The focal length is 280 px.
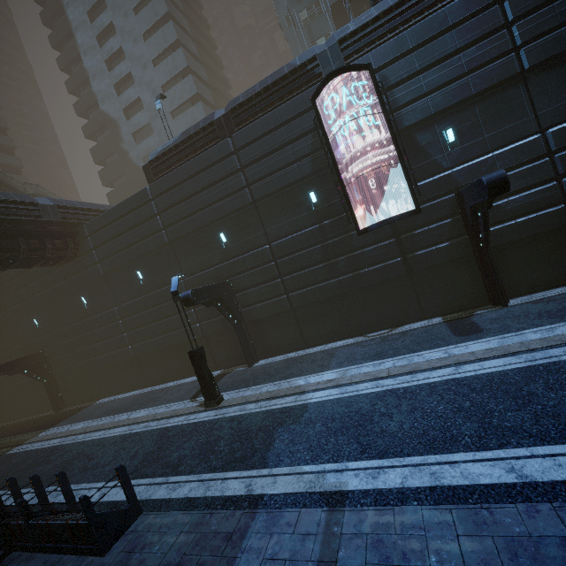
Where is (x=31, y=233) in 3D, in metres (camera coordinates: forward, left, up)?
(16.73, 14.88, 2.90)

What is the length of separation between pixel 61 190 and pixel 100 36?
45019mm

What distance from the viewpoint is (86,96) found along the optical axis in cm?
3519

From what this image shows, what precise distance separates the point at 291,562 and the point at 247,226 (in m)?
13.4

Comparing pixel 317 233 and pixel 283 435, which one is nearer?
pixel 283 435

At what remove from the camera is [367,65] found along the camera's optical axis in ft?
38.6

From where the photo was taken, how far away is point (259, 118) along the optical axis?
47.9ft

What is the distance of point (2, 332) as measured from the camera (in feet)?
79.8

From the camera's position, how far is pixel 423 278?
12.9 meters

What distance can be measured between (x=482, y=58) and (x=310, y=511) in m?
15.8

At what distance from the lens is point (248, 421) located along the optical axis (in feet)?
30.6

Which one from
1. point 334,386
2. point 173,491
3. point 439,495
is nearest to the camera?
point 439,495

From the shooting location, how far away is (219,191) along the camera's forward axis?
50.5 feet

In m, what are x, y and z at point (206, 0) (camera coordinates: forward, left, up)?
(58.62, 15.85, 58.53)

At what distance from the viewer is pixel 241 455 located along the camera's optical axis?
753cm

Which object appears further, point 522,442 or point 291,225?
point 291,225

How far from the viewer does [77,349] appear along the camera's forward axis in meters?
21.4

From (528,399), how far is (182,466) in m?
8.71

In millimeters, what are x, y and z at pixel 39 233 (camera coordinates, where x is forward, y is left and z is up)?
(17109, 14730, 2967)

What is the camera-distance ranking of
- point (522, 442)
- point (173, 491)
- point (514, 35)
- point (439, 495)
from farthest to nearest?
point (514, 35), point (173, 491), point (522, 442), point (439, 495)

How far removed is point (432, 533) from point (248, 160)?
15010 millimetres

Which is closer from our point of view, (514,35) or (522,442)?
(522,442)

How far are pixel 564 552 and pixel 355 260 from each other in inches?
436
